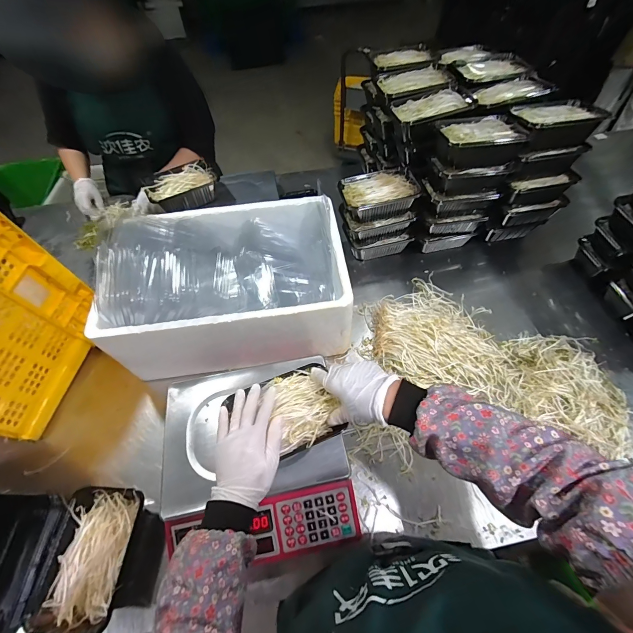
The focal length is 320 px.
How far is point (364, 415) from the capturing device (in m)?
0.414

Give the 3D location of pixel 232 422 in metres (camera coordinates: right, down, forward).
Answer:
(-0.125, 0.156, 0.471)

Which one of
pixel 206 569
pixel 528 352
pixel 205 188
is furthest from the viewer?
pixel 205 188

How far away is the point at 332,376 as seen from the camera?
45.7 cm

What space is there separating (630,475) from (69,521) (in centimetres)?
73.8

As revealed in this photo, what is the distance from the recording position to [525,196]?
30.60 inches

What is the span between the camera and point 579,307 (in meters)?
0.794

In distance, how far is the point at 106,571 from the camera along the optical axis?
483mm

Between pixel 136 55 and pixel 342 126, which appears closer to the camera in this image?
pixel 136 55

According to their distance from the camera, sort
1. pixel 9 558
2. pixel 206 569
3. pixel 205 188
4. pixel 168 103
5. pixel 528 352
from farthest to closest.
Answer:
pixel 168 103, pixel 205 188, pixel 528 352, pixel 9 558, pixel 206 569

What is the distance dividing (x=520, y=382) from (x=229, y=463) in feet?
1.974

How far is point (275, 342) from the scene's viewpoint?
656mm

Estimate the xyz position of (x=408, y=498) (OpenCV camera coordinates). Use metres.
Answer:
(0.166, 0.325, 0.572)

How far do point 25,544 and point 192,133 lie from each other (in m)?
1.071

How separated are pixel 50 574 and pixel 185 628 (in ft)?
1.108

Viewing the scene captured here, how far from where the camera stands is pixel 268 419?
463 millimetres

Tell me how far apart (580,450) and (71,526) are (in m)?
0.717

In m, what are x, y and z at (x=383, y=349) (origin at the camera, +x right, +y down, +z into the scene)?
(0.149, 0.074, 0.709)

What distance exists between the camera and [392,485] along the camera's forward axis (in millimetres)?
584

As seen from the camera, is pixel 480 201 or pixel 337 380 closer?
pixel 337 380

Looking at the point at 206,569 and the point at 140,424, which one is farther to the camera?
the point at 140,424

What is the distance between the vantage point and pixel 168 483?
1.636ft

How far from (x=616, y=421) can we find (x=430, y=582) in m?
0.574
